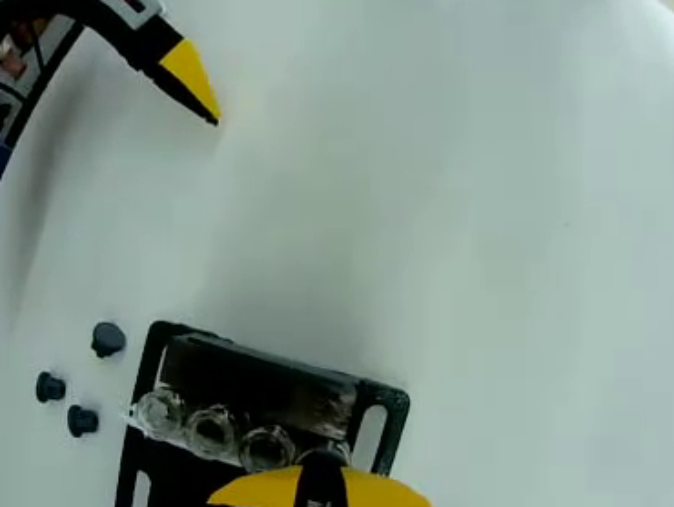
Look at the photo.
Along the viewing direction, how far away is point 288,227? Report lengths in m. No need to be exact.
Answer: 0.20m
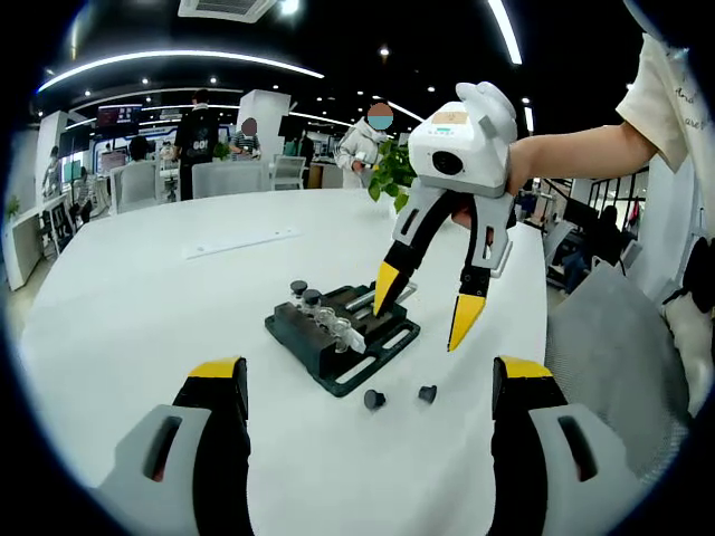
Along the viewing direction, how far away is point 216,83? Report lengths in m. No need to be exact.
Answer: 3.20m
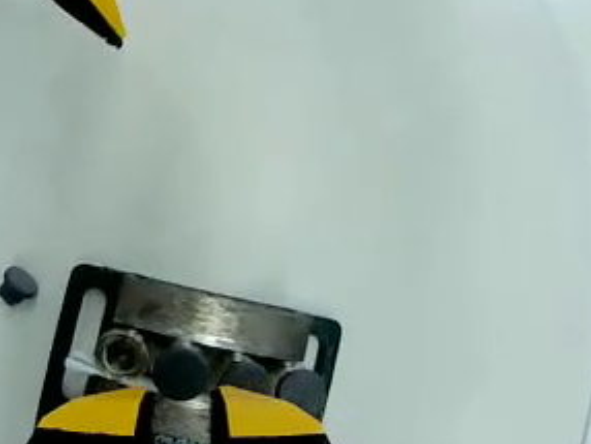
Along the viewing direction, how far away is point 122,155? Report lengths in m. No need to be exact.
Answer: 0.21m
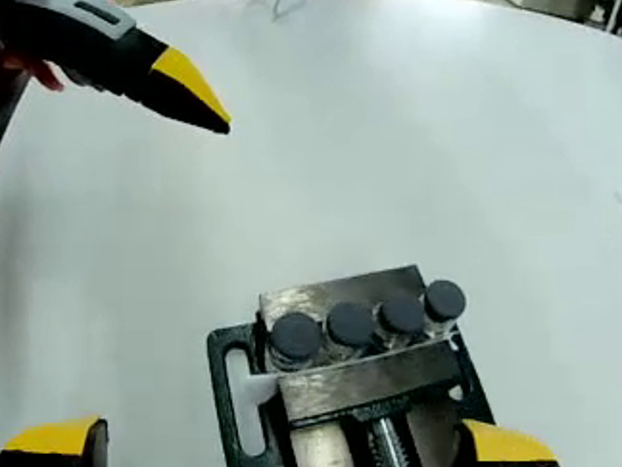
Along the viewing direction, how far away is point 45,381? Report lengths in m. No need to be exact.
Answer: 0.18m
